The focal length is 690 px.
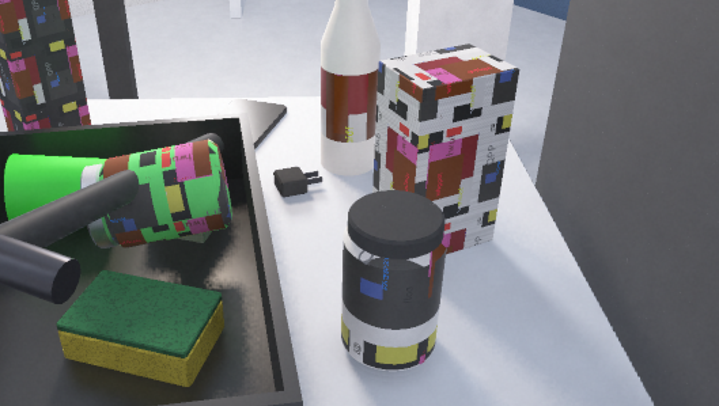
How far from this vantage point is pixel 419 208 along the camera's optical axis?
18.94 inches

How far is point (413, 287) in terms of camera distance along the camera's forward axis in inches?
18.33

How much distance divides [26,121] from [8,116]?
0.051 metres

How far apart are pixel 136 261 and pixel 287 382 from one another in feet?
0.857

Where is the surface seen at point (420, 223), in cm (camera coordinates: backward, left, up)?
(-46.6, -4.0, -1.3)

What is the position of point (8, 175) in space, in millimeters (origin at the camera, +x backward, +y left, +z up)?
(-579, 306, 23)

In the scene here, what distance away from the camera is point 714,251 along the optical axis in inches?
23.36

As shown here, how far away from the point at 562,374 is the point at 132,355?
12.09 inches

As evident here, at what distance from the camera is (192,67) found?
108.65 inches

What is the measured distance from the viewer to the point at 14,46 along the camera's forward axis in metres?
0.660

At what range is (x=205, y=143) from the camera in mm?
546

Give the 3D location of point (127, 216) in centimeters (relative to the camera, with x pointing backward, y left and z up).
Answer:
(-52.1, 17.9, -1.1)

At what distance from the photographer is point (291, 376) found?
15.91 inches

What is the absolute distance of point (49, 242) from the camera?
425 millimetres

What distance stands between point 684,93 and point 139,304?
492 millimetres

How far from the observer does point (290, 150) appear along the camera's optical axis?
79.1cm
